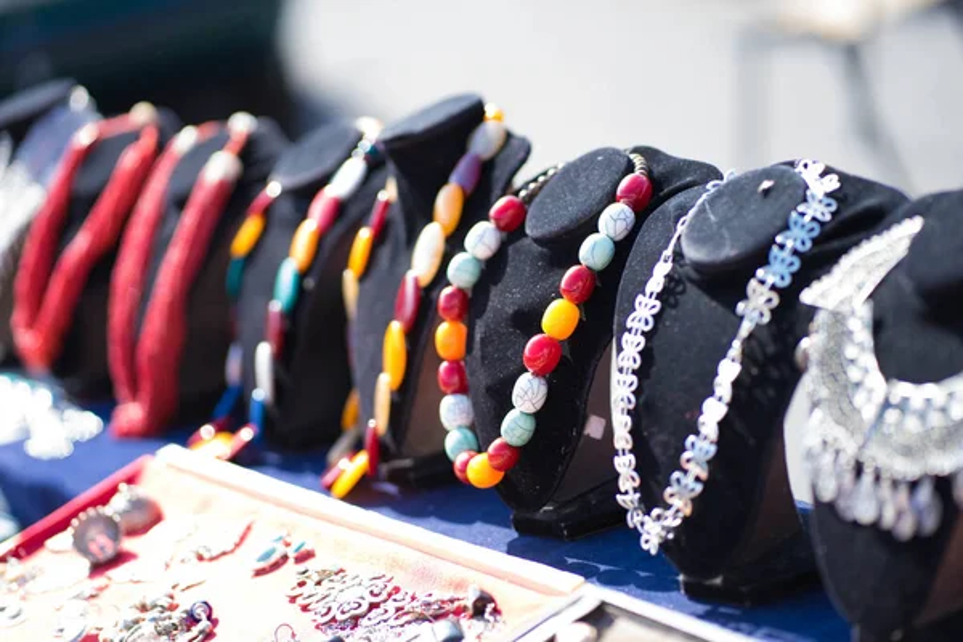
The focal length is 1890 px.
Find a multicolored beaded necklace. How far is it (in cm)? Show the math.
Position in the image: (413, 292)
Edges: (342, 495), (490, 106)
Size in pixels = √((490 - 342)² + (495 - 106)²) = 416 px
Real size ≈ 25.5 cm
Depth = focal length · real size / size in pixels = 1890 · 25.5 / 416 = 115.9 cm
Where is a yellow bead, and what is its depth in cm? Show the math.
Position in the image: (394, 355)
Edges: (394, 321), (395, 389)
Size in pixels = √((395 - 394)² + (389 - 321)²) = 68 px
Real size ≈ 4.2 cm
Depth = focal length · real size / size in pixels = 1890 · 4.2 / 68 = 116.7 cm
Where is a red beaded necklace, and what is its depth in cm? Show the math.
Position in the image: (175, 292)
Edges: (130, 434), (236, 116)
Size in pixels = √((236 - 130)² + (434 - 116)²) = 335 px
Real size ≈ 24.0 cm
Depth = focal length · real size / size in pixels = 1890 · 24.0 / 335 = 135.4 cm
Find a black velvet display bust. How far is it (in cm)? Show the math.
Position in the image: (692, 350)
Edges: (715, 597), (753, 170)
Size in pixels = √((753 - 715)² + (597 - 170)²) = 429 px
Real size ≈ 22.1 cm
Depth = focal length · real size / size in pixels = 1890 · 22.1 / 429 = 97.4 cm
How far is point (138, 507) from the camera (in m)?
1.20
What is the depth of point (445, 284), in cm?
115.1
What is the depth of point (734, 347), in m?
0.95
